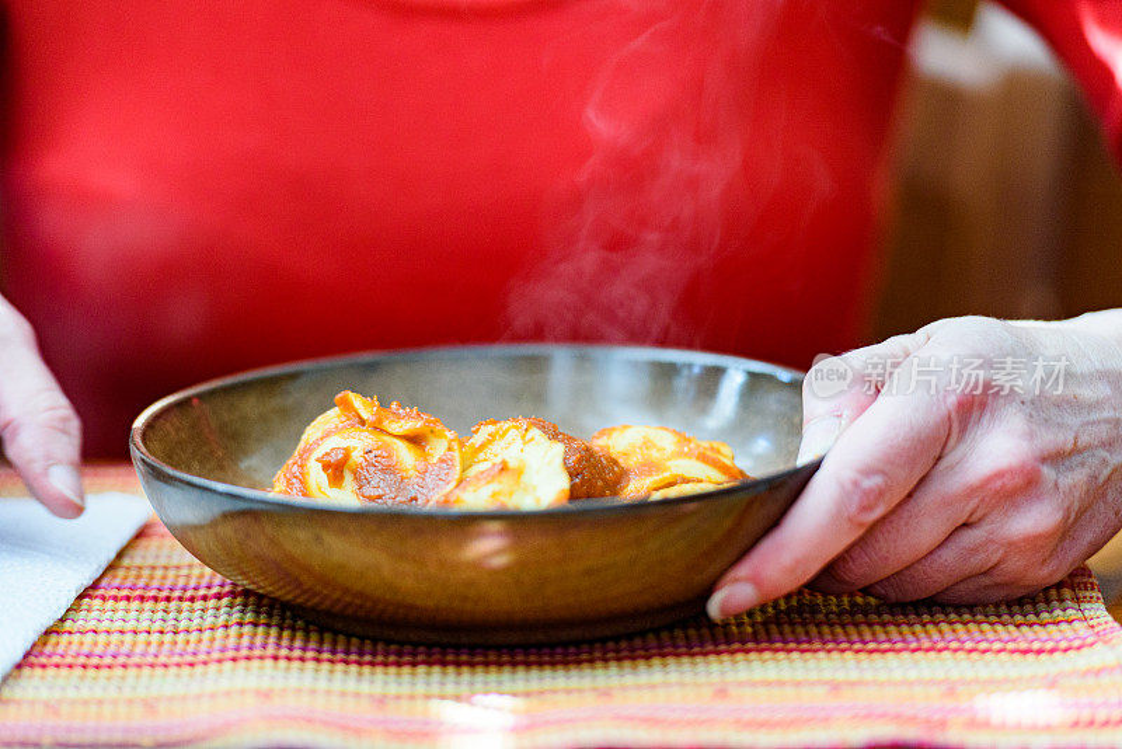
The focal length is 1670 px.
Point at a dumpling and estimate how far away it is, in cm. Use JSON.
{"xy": [373, 456], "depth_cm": 50.8}
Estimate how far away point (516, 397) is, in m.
0.63
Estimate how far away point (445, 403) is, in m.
0.63
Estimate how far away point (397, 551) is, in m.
0.43
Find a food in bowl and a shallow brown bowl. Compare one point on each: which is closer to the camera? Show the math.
Food in bowl: at (488, 462), depth: about 49.9 cm
Shallow brown bowl: at (478, 547), depth: about 43.1 cm
Comparison: 43.1 < 49.9
Closer to the camera: shallow brown bowl
